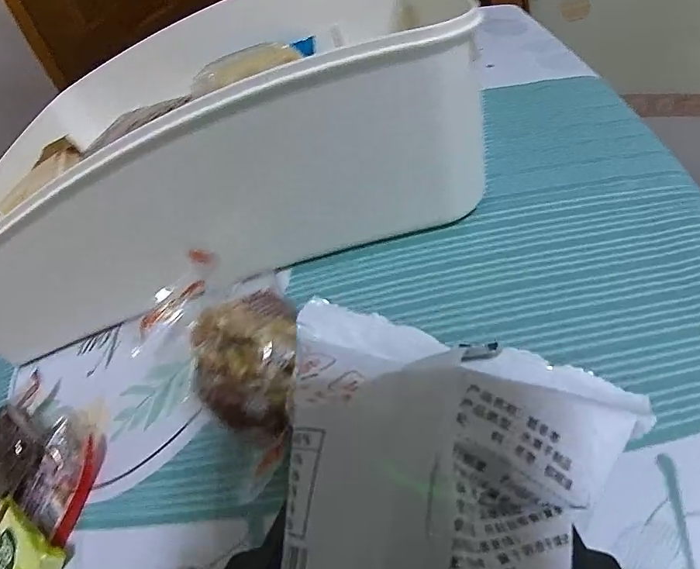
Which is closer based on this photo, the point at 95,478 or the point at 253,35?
the point at 95,478

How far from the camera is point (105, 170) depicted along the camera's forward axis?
151 mm

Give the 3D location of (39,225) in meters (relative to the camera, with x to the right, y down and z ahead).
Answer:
(-0.127, -0.031, 0.164)

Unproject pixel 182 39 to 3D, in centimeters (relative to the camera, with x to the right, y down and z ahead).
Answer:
(-13.7, -20.1, 32.8)

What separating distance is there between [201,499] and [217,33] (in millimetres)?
331

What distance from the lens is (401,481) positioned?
2.97 inches

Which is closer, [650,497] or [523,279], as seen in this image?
[650,497]

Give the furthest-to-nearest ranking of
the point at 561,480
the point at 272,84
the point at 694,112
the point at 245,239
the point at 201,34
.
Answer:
the point at 694,112
the point at 201,34
the point at 245,239
the point at 272,84
the point at 561,480

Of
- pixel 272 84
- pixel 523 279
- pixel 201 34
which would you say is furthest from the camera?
pixel 201 34

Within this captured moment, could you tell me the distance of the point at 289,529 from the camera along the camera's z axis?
7.8 cm

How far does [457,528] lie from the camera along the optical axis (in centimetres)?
6.9

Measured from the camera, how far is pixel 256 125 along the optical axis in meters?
0.15

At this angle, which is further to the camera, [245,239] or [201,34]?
[201,34]

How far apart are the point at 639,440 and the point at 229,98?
0.16m

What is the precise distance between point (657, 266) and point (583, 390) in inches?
4.06

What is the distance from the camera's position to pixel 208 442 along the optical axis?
0.527 feet

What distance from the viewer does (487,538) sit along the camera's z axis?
2.70 inches

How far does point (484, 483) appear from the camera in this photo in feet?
0.24

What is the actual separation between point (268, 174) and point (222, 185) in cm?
1.7

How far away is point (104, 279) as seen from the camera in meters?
0.20

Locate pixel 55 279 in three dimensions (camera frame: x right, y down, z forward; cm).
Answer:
(-13.6, -1.0, 19.0)

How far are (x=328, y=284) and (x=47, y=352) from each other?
175 millimetres

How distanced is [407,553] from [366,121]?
0.13 m
